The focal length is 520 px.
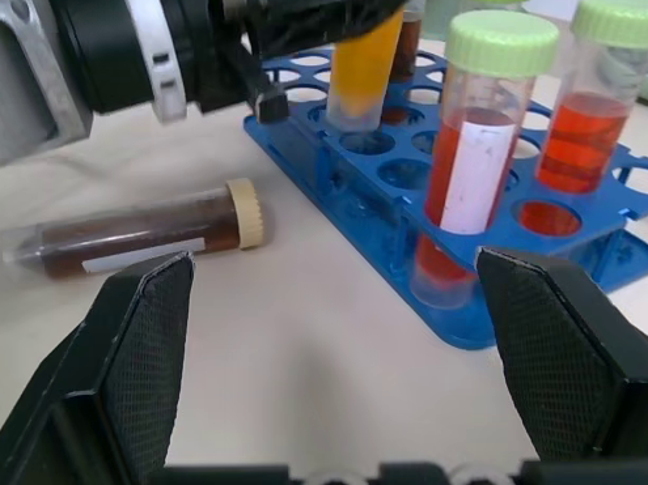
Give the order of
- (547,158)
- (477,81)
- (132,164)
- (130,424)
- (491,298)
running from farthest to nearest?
(132,164), (547,158), (477,81), (491,298), (130,424)

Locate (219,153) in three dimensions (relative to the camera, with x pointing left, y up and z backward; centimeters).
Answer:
(6.8, 5.8, -33.4)

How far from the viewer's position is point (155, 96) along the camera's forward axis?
18.4 cm

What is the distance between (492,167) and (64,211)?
0.221 metres

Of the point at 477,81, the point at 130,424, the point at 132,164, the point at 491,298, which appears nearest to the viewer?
the point at 130,424

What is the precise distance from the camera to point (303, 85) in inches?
12.48

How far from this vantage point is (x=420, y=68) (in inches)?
13.18

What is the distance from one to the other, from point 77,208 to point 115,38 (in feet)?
0.454

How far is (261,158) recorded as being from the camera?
329 mm

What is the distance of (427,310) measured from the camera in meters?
0.220

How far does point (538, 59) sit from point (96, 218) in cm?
18.7

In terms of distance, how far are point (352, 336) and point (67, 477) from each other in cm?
16.0

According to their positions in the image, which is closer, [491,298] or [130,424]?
[130,424]

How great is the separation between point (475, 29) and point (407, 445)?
0.444ft

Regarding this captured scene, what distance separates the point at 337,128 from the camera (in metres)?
0.268

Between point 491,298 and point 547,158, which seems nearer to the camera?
point 491,298

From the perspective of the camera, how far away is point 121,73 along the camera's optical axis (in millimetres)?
174

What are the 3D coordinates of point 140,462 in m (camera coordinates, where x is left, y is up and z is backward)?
(0.025, -0.030, -0.068)

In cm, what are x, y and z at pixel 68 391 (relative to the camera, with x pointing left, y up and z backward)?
(3.0, -1.8, -5.8)

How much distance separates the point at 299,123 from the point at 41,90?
143 mm

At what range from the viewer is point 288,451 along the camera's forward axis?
16.8 centimetres

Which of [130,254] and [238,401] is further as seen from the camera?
[130,254]

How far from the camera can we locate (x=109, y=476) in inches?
2.52
